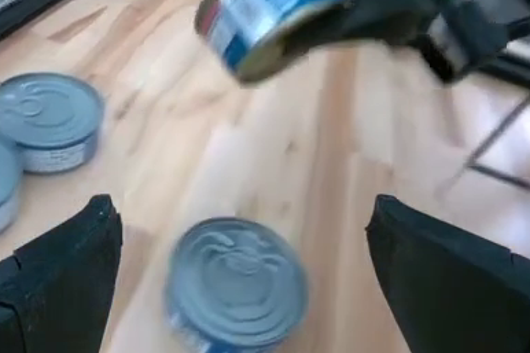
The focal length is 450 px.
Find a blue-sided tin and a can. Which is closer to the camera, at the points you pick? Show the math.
Blue-sided tin: at (44, 106), depth ≈ 34.8 cm
Can: at (236, 297), depth ≈ 26.8 cm
Comparison: 26.8 < 34.8
Closer to the camera: can
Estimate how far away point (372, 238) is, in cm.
10.4
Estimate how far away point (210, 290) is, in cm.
26.7
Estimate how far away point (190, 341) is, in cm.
26.4
